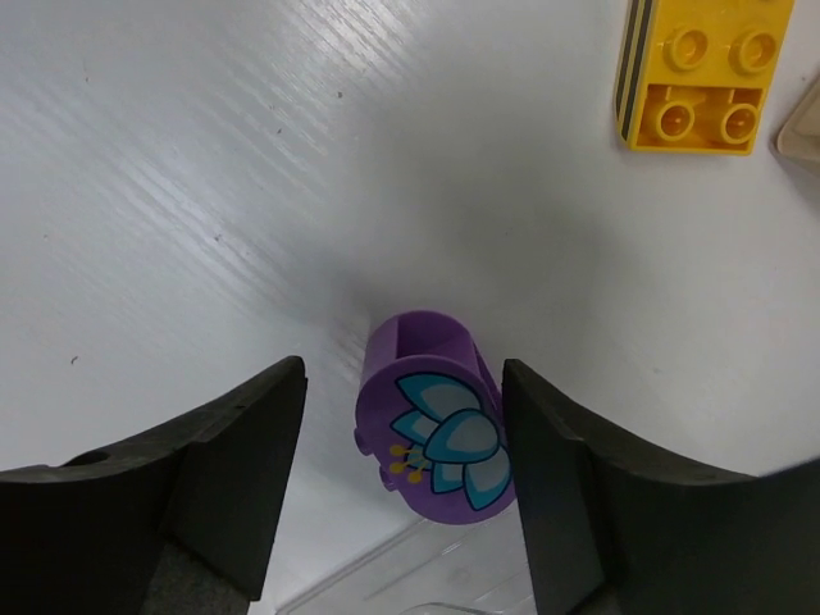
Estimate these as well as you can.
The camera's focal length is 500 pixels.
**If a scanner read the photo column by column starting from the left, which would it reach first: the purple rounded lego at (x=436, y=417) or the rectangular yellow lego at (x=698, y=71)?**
the purple rounded lego

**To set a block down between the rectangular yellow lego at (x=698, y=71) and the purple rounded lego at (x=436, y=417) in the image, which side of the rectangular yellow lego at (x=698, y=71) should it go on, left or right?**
left

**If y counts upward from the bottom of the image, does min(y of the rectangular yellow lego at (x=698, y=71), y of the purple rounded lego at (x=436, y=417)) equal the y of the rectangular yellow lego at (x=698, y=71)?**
no

